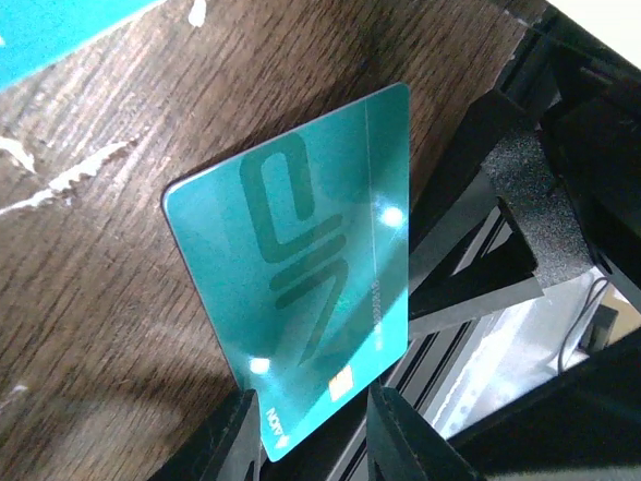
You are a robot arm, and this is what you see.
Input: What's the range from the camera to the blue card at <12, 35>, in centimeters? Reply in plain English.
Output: Looking through the camera, the blue card at <12, 35> is about 4.3 centimetres away.
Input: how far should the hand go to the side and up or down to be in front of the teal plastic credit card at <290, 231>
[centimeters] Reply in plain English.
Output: The planar move that aligns the end effector with the teal plastic credit card at <290, 231> is 0.5 centimetres to the left and 4.1 centimetres up.
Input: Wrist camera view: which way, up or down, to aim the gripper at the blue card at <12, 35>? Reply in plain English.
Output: In the camera picture, the vertical way to aim at the blue card at <12, 35> is up.
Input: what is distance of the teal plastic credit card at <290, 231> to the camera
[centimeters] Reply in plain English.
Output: The distance from the camera to the teal plastic credit card at <290, 231> comes out to 8.4 centimetres.
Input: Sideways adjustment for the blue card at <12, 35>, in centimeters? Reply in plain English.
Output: The TCP must translate sideways to align with the blue card at <12, 35>, by 3.1 centimetres to the left.
